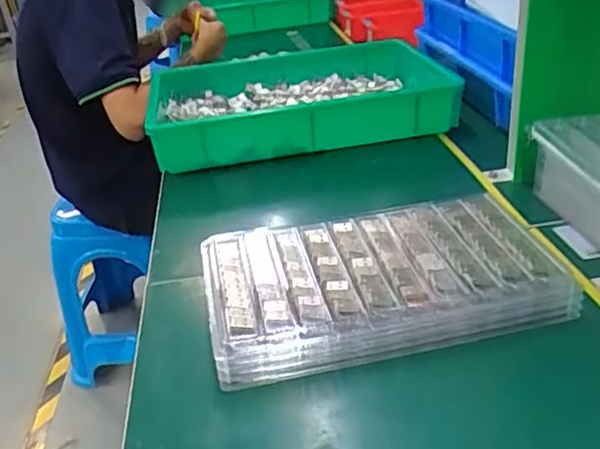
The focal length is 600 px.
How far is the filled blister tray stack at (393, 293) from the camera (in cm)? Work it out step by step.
Edges: (211, 348), (571, 276)
Real span: about 32.9 cm
Apparent span = sqrt((571 - 211)^2 + (348 - 276)^2) = 367 px
Distance = focal length * real span / apparent span = 600 * 32.9 / 367 = 53.8 cm
